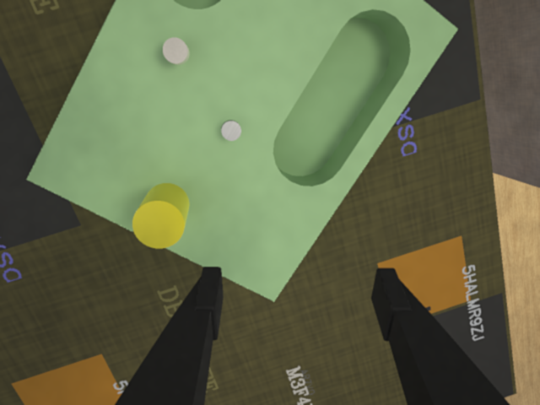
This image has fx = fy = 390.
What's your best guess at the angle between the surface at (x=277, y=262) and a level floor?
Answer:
0 degrees
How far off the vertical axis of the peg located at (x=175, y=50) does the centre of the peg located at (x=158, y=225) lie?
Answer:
79 mm
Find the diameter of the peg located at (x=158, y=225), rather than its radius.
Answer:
24 mm
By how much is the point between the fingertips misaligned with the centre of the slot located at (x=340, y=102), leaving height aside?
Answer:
66 mm
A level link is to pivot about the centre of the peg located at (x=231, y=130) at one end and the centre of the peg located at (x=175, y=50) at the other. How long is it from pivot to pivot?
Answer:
46 mm
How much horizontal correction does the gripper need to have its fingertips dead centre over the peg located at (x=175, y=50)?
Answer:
86 mm
